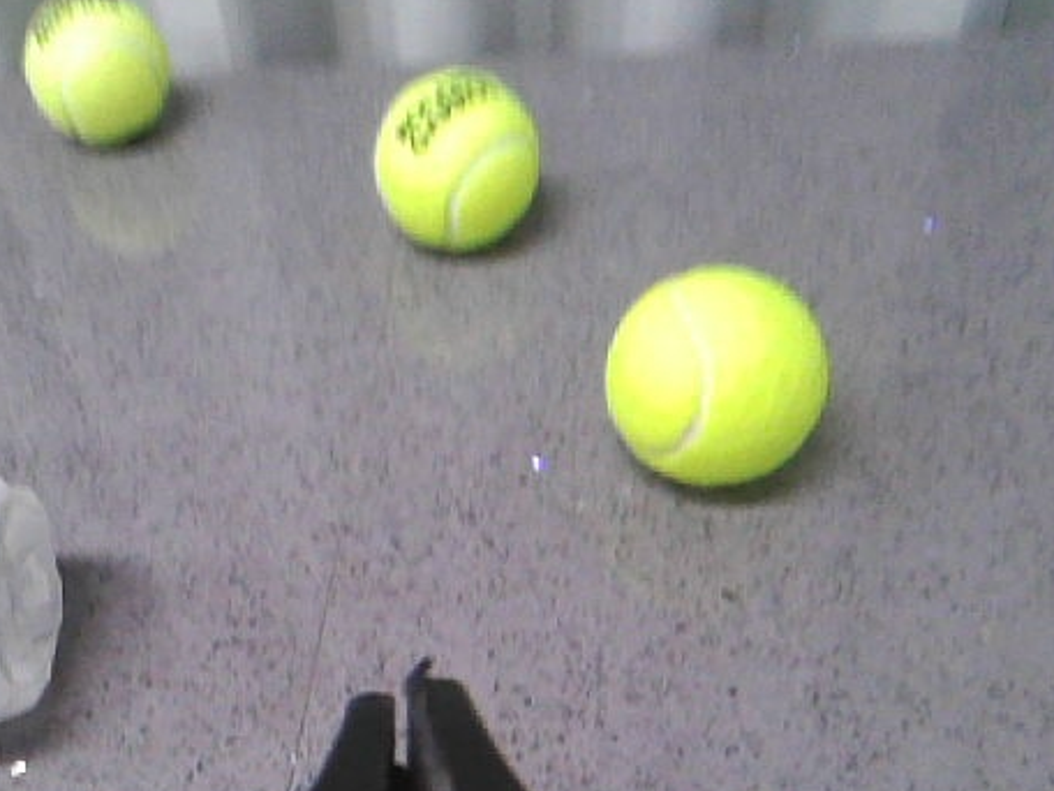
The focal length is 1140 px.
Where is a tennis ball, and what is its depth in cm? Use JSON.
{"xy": [715, 361], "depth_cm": 33.4}
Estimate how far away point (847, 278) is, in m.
0.447
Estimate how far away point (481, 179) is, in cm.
44.7
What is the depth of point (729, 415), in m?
0.335
